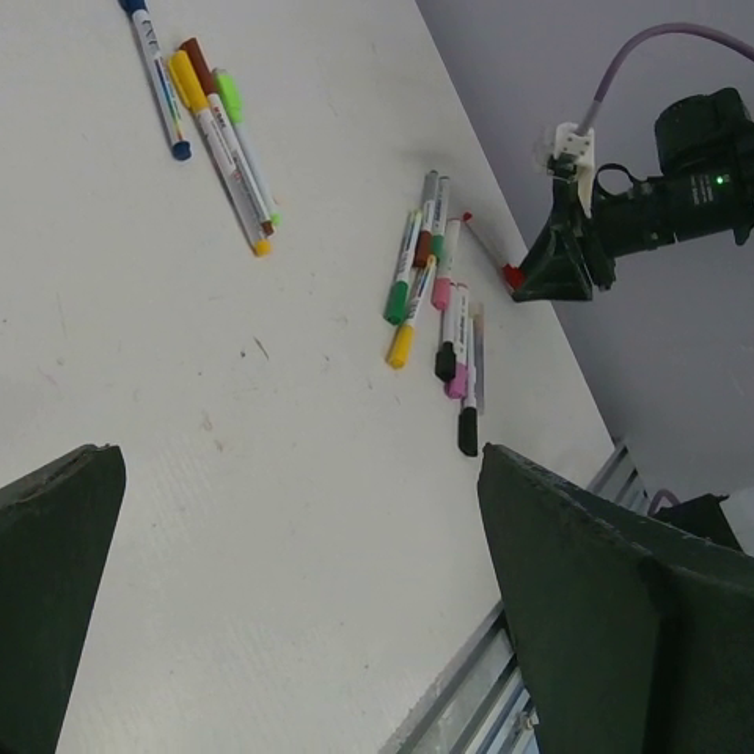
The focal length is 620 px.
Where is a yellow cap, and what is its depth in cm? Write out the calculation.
Pixel: (181, 71)
Edge pixels: (175, 54), (199, 111)
Span in pixels = √((199 − 175)² + (111 − 54)²) = 62 px
Real span ≈ 3.9 cm
Depth = focal length × real span / span in pixels = 620 × 3.9 / 62 = 39.0 cm
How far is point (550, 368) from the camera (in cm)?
66.3
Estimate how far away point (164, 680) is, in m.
0.264
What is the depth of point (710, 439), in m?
0.696
